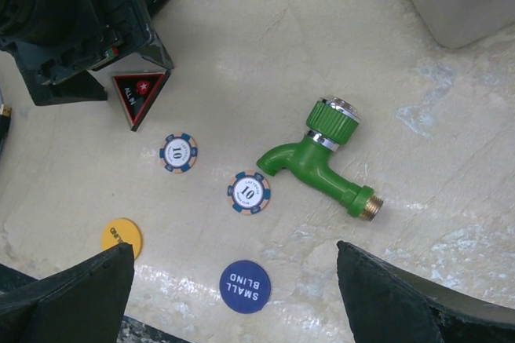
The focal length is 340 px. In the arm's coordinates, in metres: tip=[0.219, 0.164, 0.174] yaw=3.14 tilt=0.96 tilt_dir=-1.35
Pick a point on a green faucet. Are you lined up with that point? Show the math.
Green faucet: at (332, 122)
Spot straight below the gripper: (292, 241)
Error right in the image: about 0.040 m
Error up in the image: about 0.093 m
Image right, in the arm's axes = (cos(yaw), sin(yaw)) = (cos(3.14), sin(3.14)) = (-1.000, 0.002)
Image up, in the arm's axes = (-sin(yaw), cos(yaw)) = (-0.002, -1.000)
Move = error right * image right + error up * image up = 0.040 * (-1.000, 0.002) + 0.093 * (-0.002, -1.000) = (-0.040, -0.093) m
Target = tip + move = (0.219, 0.164) + (-0.040, -0.093) = (0.179, 0.071) m
Length of the move = sqrt((-0.040)^2 + (-0.093)^2) = 0.101 m
Lined up (within 0.02 m)? 0.101 >= 0.02, so no
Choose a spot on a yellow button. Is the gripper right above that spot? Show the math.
Yellow button: at (122, 231)
Spot straight below the gripper: (292, 241)
Error right in the image: about -0.173 m
Error up in the image: about 0.010 m
Image right, in the arm's axes = (cos(yaw), sin(yaw)) = (cos(3.14), sin(3.14)) = (-1.000, 0.002)
Image up, in the arm's axes = (-sin(yaw), cos(yaw)) = (-0.002, -1.000)
Move = error right * image right + error up * image up = -0.173 * (-1.000, 0.002) + 0.010 * (-0.002, -1.000) = (0.173, -0.010) m
Target = tip + move = (0.219, 0.164) + (0.173, -0.010) = (0.392, 0.154) m
Length of the move = sqrt(0.173^2 + (-0.010)^2) = 0.173 m
Lined up (within 0.02 m)? 0.173 >= 0.02, so no
